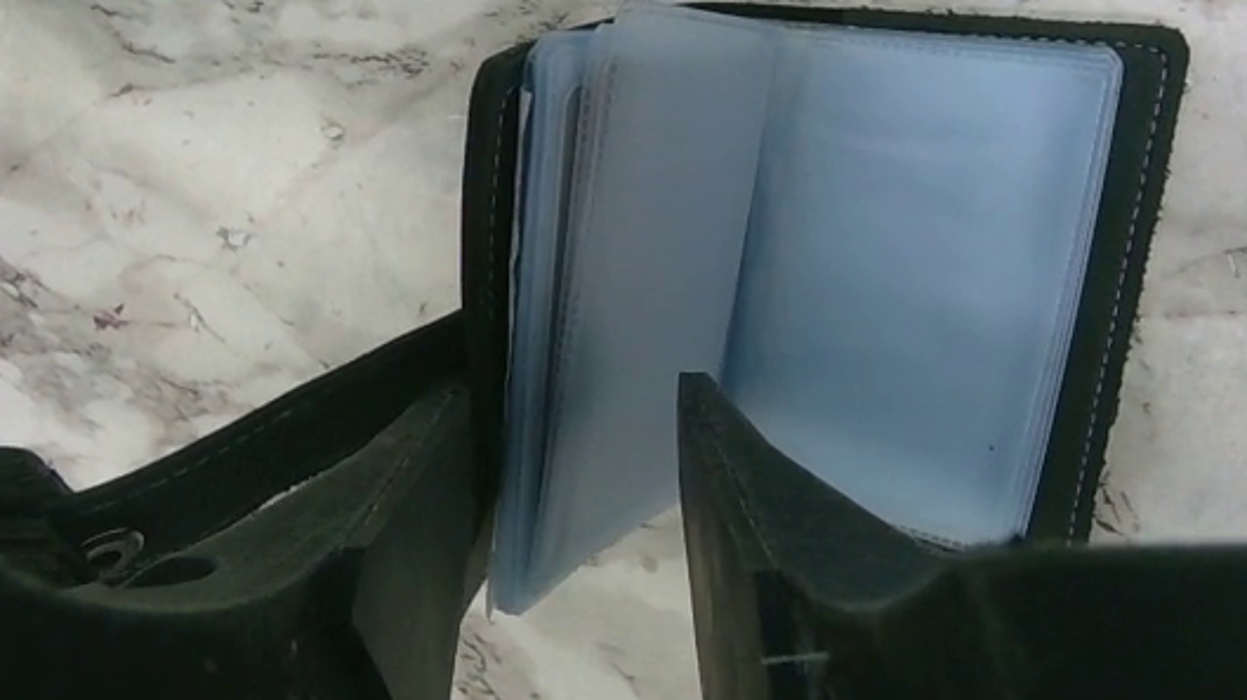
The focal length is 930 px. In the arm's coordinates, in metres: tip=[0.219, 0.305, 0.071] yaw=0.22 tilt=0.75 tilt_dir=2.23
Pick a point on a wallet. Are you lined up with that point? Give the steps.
Wallet: at (878, 220)
Going straight down, the gripper lands at: (584, 396)
Error right in the image ~ 0.039 m
Error up in the image ~ 0.023 m
Image right, in the arm's axes = (cos(yaw), sin(yaw)) = (cos(0.22), sin(0.22)) = (0.976, 0.218)
Image up, in the arm's axes = (-sin(yaw), cos(yaw)) = (-0.218, 0.976)
Move = error right * image right + error up * image up = 0.039 * (0.976, 0.218) + 0.023 * (-0.218, 0.976) = (0.033, 0.031) m
Target = tip + move = (0.219, 0.305) + (0.033, 0.031) = (0.252, 0.336) m
Distance to move = sqrt(0.033**2 + 0.031**2) = 0.045 m
Lined up (within 0.02 m)? 0.045 >= 0.02, so no
